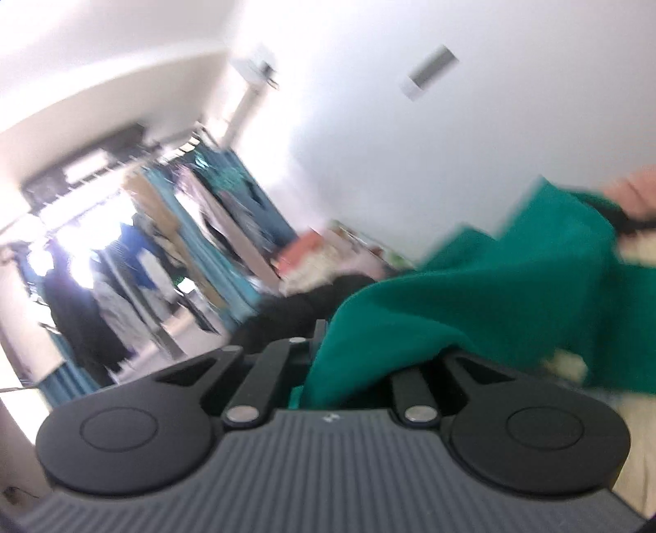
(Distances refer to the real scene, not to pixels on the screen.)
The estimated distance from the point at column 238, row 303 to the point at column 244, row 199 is 2.2 feet.
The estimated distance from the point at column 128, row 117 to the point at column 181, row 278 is 4.0 feet.
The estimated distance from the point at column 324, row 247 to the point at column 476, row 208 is 3.4 feet.
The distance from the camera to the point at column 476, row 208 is 4.8 feet.
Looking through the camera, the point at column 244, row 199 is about 6.1 feet away.
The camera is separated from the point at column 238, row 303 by 5.1 feet.
